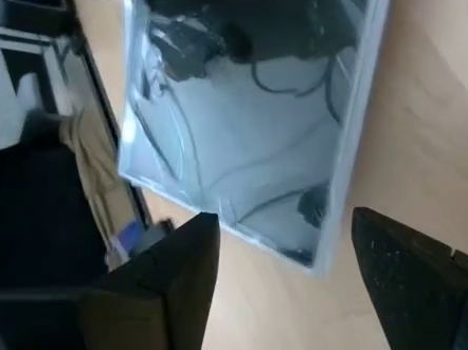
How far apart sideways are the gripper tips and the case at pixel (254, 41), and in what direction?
1.0 cm left
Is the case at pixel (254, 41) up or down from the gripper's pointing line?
up
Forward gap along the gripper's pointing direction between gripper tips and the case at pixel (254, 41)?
around 5.2 cm
